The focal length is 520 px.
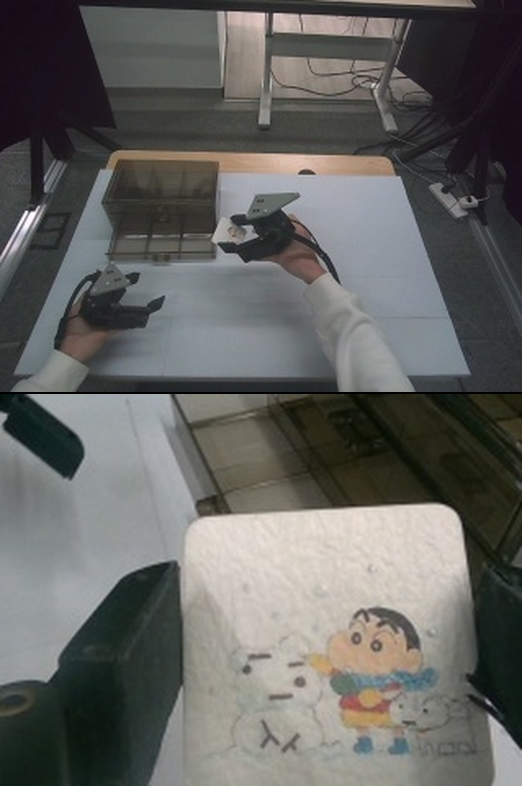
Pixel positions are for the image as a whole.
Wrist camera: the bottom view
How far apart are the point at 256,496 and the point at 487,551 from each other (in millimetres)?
155

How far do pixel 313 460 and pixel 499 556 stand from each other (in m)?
0.16

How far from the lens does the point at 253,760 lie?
8.2 centimetres

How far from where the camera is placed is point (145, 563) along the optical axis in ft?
0.89

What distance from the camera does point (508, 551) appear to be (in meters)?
0.17

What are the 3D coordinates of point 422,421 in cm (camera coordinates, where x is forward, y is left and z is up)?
(19.7, -6.2, 6.5)

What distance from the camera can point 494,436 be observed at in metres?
0.17

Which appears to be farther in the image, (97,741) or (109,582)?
(109,582)

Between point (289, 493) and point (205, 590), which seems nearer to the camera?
point (205, 590)

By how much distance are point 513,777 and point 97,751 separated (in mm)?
183

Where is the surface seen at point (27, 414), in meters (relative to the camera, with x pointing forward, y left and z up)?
(0.242, 0.107, 0.081)

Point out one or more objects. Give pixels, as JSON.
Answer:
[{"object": "white square coaster", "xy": [333, 657]}]

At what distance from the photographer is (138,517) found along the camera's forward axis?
0.29m

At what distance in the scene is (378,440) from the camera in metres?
0.23

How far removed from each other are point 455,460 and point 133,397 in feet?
0.87

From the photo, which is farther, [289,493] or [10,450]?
[10,450]

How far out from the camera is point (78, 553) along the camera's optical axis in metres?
0.28

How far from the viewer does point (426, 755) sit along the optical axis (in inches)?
3.18
